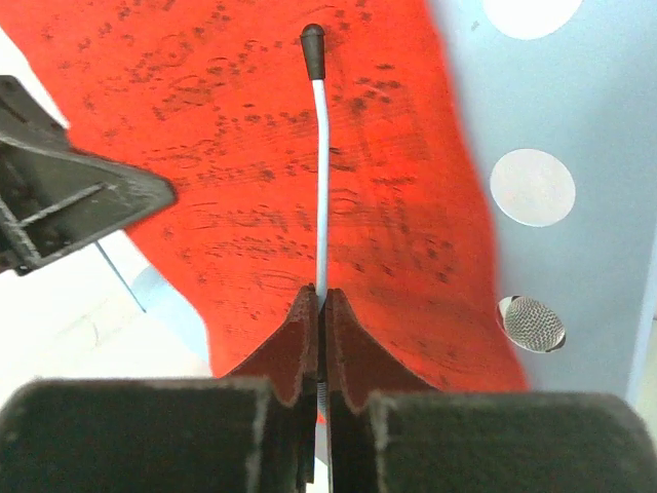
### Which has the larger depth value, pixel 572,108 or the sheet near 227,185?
The sheet near 227,185

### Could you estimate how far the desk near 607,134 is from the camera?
10.1cm

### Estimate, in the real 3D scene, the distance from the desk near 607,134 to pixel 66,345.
86.6cm

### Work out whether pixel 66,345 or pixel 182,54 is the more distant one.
Pixel 66,345

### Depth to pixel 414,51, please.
12.4cm

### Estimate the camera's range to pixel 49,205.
22.8cm

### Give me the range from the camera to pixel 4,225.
22.2cm

